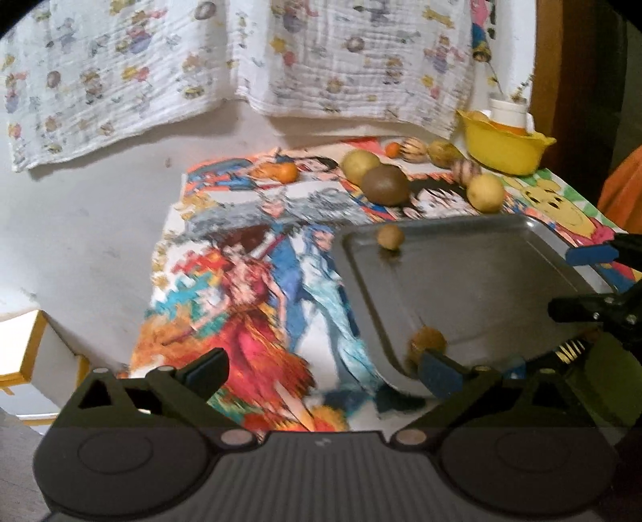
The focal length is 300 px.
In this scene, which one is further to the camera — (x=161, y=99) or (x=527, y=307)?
(x=161, y=99)

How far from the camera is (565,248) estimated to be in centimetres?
28.6

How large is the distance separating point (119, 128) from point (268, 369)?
19.84 inches

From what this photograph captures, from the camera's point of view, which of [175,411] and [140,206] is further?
[140,206]

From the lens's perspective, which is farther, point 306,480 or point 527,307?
point 527,307

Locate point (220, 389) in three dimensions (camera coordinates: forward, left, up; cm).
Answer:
(18.2, 7.0, -7.5)

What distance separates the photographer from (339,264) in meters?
0.269

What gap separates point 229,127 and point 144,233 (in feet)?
0.943

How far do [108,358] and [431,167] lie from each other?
1.038 m

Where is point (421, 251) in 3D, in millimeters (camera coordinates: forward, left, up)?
(305, -104, 29)

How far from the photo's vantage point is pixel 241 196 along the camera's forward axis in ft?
1.309

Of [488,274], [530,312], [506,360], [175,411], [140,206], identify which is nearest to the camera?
[175,411]

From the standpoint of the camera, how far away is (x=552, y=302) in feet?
0.751

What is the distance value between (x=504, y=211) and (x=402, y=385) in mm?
349

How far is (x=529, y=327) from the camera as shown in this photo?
220mm

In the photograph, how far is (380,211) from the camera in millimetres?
372

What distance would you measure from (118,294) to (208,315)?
56.6 centimetres

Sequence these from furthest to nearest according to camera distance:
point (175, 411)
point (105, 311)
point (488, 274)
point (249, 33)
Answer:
point (105, 311) → point (249, 33) → point (488, 274) → point (175, 411)

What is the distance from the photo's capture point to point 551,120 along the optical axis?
1.502 ft

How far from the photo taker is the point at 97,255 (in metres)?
0.538

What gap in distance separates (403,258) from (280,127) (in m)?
0.348

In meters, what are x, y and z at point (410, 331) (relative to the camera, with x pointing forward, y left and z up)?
(0.225, -0.068, -0.042)

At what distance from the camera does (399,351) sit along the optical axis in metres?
0.211
